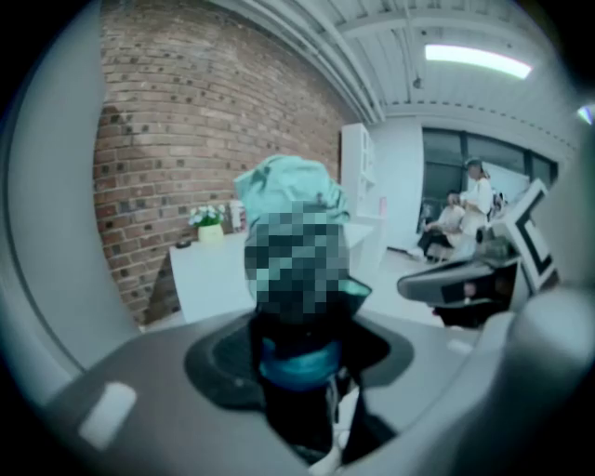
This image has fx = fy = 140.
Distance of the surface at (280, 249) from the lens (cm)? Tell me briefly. The distance between the lens and the surface at (280, 249) is 6.6 cm.
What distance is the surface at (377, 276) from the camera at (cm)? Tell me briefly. In this image, the depth of the surface at (377, 276) is roughly 160.5 cm.
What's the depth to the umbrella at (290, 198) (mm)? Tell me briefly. The depth of the umbrella at (290, 198) is 69 mm.
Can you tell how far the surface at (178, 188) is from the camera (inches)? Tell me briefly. From the viewpoint of this photo, the surface at (178, 188) is 20.8 in away.
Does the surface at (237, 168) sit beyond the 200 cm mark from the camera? No.
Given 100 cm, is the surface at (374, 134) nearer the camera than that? No.
